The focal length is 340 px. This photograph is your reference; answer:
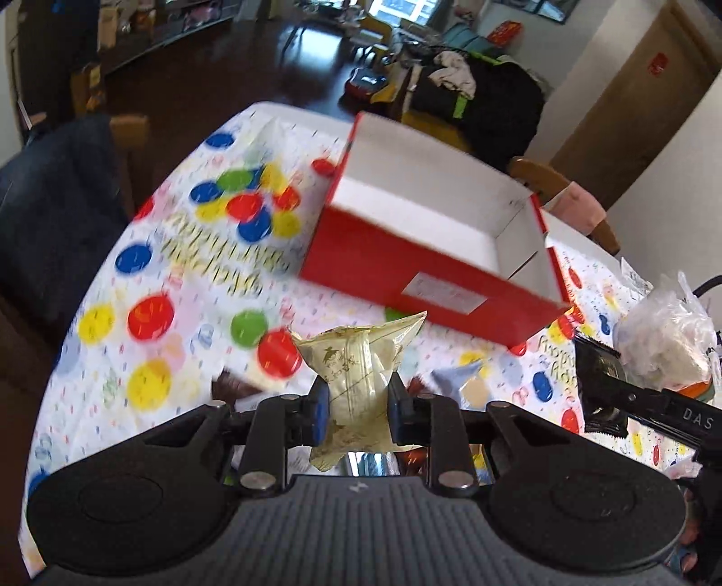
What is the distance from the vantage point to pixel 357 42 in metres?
3.018

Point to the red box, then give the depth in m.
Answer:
[406, 266], 0.304 m

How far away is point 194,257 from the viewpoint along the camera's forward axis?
0.318 metres

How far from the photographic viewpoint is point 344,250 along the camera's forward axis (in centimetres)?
30.1

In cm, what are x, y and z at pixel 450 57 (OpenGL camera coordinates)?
(54.5, 141.7, -154.4)

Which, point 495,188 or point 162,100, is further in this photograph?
point 162,100

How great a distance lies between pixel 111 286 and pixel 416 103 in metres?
1.895

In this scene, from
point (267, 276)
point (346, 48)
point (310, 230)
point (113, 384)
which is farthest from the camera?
point (346, 48)

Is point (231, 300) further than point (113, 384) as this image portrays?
Yes

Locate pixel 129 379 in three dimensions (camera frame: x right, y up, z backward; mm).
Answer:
(-193, -67, -235)

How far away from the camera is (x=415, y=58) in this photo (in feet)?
6.094

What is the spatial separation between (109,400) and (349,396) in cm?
22.3

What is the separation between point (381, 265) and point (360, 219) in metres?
0.057

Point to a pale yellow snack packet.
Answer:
[358, 374]

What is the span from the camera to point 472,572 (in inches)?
1.41

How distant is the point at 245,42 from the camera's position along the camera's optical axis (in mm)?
2545

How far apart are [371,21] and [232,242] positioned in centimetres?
447.7

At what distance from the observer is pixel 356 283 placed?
13.33 inches

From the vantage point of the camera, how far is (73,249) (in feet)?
1.218

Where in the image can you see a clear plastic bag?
(664, 338)
